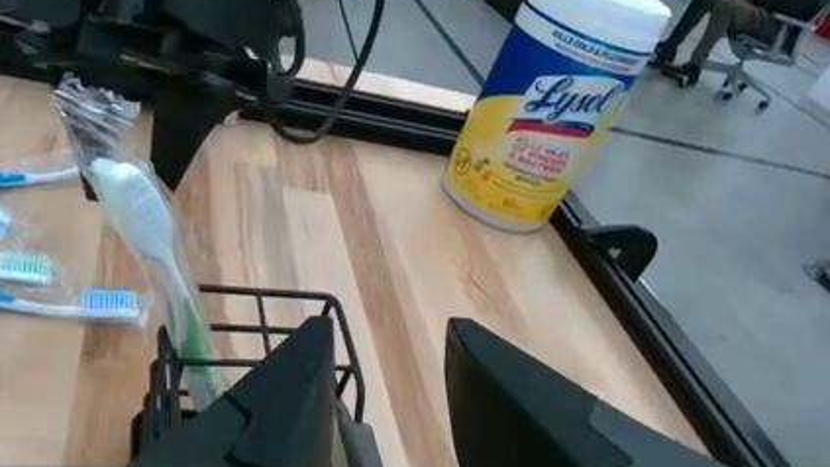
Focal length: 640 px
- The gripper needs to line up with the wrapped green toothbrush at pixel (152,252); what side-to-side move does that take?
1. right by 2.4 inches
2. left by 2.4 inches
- 2.
